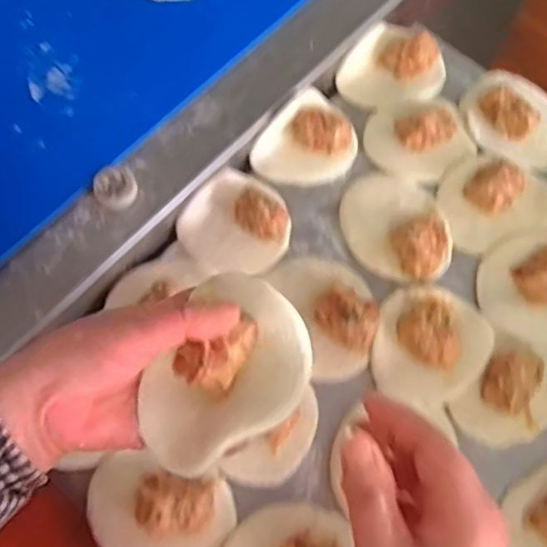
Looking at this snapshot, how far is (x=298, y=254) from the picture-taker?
1.709 feet

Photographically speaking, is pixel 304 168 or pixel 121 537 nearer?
pixel 121 537

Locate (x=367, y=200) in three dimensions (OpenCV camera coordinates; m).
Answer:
(0.077, -0.061, 0.530)

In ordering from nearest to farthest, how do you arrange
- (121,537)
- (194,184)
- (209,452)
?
(209,452)
(121,537)
(194,184)

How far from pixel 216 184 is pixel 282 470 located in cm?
21.8

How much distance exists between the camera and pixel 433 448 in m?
0.30

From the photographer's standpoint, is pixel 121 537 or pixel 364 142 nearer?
pixel 121 537

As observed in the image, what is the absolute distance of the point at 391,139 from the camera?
557mm

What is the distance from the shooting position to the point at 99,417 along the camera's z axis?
0.33 meters

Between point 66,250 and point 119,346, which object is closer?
point 119,346

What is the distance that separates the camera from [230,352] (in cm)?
33.4

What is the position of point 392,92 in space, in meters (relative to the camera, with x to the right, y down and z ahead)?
(0.107, -0.163, 0.568)

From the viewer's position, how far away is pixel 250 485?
465 millimetres

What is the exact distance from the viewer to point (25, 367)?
1.076 feet

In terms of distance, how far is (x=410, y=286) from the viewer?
1.659 feet

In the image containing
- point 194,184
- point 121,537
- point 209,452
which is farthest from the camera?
point 194,184

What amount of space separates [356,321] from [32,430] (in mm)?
232

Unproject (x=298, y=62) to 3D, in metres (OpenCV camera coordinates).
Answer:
(0.021, -0.180, 0.539)

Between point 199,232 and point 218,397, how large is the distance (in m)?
0.20

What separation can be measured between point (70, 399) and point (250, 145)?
0.28 meters

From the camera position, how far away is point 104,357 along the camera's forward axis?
0.33m

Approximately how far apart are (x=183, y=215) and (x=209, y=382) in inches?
8.21

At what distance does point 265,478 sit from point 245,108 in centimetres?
28.3
